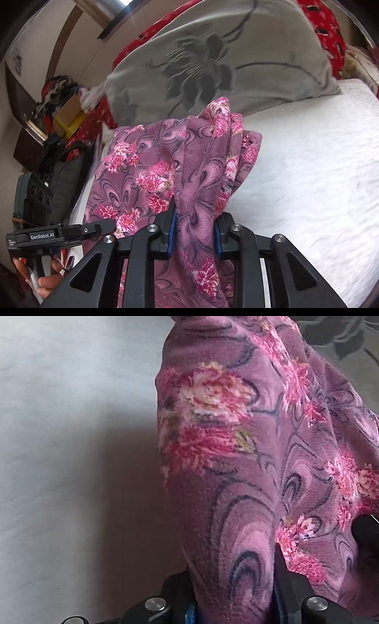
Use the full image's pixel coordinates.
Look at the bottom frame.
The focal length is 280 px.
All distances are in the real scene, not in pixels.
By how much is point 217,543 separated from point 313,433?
0.294 feet

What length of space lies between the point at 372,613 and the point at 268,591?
12.3 centimetres

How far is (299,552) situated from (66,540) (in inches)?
5.48

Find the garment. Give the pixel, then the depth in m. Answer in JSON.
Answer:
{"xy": [250, 437], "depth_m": 0.090}

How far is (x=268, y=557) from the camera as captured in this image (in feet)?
0.27

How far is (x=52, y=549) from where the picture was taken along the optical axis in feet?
0.51

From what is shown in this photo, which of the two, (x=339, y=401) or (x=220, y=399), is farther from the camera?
(x=339, y=401)

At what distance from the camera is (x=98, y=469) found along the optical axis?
0.18m

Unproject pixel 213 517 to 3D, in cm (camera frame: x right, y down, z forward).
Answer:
(0.7, 1.4, 8.3)

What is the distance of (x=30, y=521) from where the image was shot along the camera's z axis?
15.4 centimetres

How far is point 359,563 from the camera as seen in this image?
14.3 cm

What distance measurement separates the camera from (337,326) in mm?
252

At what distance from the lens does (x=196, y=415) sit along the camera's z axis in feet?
0.30

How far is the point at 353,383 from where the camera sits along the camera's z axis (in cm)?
30.2

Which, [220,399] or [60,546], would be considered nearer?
[220,399]

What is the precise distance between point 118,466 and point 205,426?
0.376 ft

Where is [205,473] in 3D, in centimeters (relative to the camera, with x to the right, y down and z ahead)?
(0.5, 0.1, 8.6)

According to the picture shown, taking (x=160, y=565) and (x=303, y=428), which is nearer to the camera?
(x=303, y=428)
